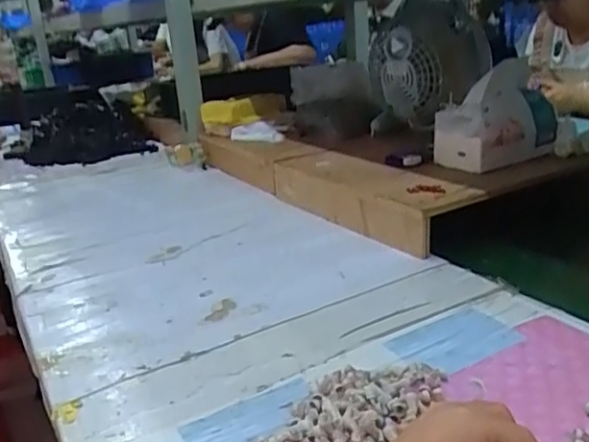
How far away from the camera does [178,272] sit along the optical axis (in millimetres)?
733

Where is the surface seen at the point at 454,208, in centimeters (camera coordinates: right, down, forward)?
(19.6, -1.6, 71.8)

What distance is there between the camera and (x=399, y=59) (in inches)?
43.17

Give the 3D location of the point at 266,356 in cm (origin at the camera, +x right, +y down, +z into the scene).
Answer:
(-2.5, 12.3, 53.4)

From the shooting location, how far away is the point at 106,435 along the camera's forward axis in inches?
17.70

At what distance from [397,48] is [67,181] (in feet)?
2.410

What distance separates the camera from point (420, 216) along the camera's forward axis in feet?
2.352

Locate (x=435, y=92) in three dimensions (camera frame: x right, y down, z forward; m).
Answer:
(0.265, -0.241, 1.105)

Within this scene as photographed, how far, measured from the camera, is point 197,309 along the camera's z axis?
625 millimetres

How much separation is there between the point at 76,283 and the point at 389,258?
388 millimetres

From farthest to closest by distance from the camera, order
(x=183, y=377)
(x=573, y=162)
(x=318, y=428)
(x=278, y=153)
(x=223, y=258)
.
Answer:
(x=278, y=153) → (x=573, y=162) → (x=223, y=258) → (x=183, y=377) → (x=318, y=428)

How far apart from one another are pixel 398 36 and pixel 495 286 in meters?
0.647

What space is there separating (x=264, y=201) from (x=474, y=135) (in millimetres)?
367

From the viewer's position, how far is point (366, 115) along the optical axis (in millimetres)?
1212

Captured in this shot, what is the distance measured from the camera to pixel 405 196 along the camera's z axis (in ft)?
2.485

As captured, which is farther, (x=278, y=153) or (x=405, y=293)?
(x=278, y=153)

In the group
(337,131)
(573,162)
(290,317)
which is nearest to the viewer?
(290,317)

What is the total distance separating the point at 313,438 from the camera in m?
0.412

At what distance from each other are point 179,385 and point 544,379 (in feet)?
0.973

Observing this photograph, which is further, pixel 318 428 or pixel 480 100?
pixel 480 100

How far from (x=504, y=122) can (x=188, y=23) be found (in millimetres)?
1026

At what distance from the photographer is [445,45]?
3.466 feet

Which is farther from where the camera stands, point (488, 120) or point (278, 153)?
point (278, 153)
